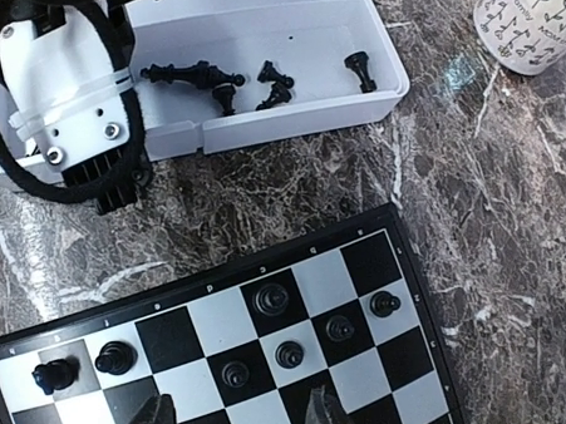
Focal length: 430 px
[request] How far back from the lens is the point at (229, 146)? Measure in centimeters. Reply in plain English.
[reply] The point at (229, 146) sits 26.5 cm from the camera.
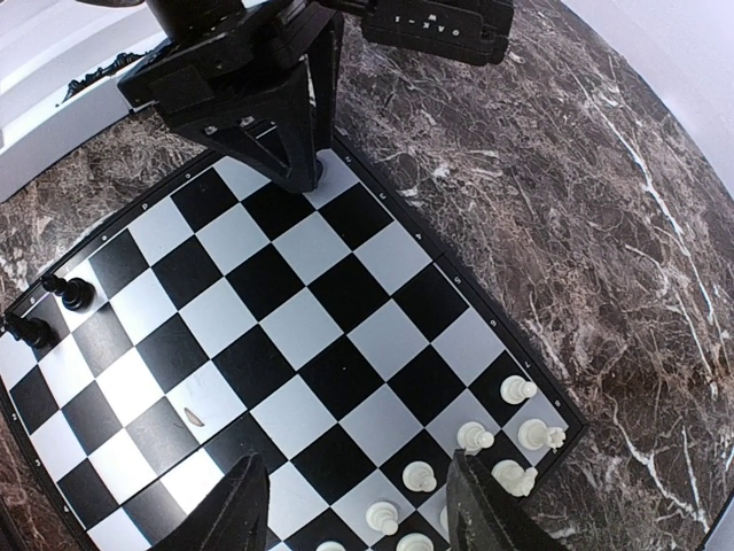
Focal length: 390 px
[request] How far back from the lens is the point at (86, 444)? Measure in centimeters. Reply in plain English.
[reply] The point at (86, 444) sits 16.6 cm from the camera.
